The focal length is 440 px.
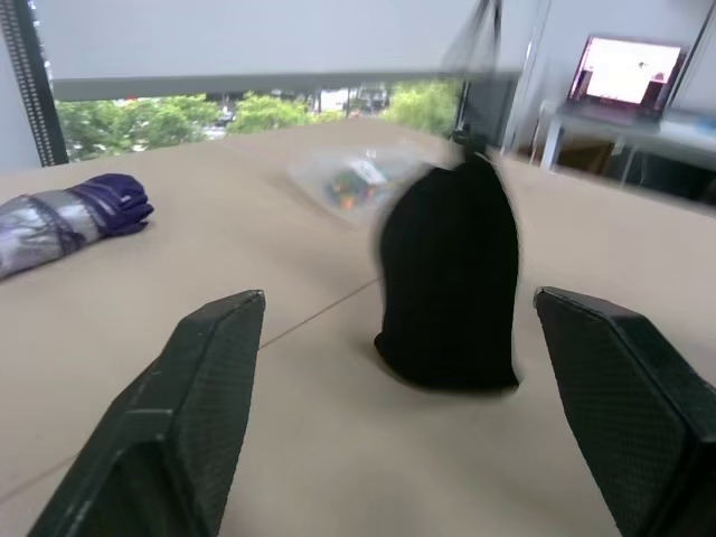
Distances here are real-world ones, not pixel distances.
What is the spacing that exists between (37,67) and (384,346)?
23.51 inches

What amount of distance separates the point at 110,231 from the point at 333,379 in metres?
0.235

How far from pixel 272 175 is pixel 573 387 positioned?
1.588 feet

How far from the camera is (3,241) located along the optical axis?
295 mm

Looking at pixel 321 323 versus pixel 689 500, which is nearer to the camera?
pixel 689 500

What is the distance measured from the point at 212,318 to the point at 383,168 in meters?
0.480

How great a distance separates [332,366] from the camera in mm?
268

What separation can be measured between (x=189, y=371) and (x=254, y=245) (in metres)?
0.330

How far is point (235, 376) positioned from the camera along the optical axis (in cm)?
8.0

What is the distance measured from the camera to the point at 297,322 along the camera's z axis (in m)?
0.300

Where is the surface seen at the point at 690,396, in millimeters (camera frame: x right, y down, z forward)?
(46, 18, 61)

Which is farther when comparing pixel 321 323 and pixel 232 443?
pixel 321 323

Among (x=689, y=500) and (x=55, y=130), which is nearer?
(x=689, y=500)

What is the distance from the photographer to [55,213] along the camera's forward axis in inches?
12.52

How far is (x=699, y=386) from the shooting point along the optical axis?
2.43 inches

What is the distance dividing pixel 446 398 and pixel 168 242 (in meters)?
0.268

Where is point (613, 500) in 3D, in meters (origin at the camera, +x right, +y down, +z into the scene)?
(0.043, 0.040, 0.073)

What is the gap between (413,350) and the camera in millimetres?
252

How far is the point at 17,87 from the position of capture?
0.566 m

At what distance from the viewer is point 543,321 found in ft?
0.337

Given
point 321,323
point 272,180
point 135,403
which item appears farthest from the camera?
point 272,180

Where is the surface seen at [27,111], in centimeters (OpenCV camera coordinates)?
(-45.0, -21.1, 58.9)

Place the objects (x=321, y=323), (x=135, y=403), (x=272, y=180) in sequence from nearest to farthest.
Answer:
(x=135, y=403), (x=321, y=323), (x=272, y=180)
